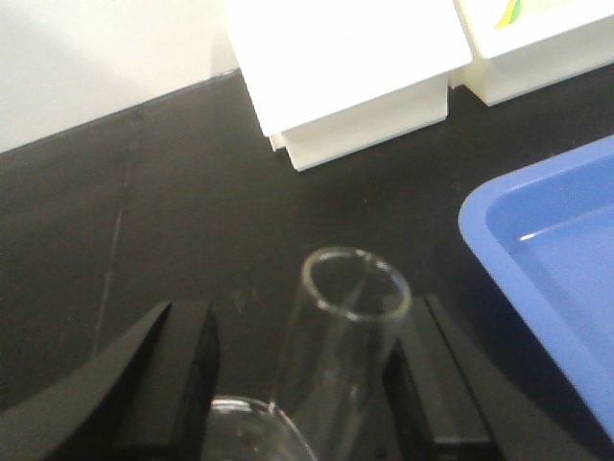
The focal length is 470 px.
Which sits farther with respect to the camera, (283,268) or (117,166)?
(117,166)

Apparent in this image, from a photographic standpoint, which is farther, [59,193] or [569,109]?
[59,193]

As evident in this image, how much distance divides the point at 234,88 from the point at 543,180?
0.378 m

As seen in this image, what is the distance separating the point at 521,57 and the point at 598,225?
0.487 feet

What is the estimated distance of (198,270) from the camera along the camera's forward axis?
329 millimetres

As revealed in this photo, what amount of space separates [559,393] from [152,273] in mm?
259

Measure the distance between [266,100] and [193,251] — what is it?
121 millimetres

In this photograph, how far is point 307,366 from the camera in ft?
0.308

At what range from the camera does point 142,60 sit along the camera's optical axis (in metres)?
0.567

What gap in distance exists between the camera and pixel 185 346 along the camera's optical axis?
97 millimetres

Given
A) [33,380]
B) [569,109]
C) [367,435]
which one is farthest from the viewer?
[569,109]

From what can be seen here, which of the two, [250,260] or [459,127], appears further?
[459,127]

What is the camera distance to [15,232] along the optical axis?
444 mm

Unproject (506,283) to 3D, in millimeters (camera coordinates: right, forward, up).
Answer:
(95, 215, -33)

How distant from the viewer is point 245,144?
1.455 feet

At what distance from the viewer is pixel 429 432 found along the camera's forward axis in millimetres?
73

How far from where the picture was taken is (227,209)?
37.2 cm

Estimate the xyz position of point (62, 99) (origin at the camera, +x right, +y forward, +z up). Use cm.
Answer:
(-28.3, 57.9, 13.6)

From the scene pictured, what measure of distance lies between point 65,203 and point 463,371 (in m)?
0.453

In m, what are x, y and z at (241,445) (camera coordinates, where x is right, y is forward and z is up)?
(-0.015, 0.130, -0.064)

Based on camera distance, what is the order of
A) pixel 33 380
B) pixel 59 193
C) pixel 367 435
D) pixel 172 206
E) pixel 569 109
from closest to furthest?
pixel 367 435 < pixel 33 380 < pixel 569 109 < pixel 172 206 < pixel 59 193

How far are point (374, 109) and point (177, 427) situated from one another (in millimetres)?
308

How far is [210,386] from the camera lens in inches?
3.99
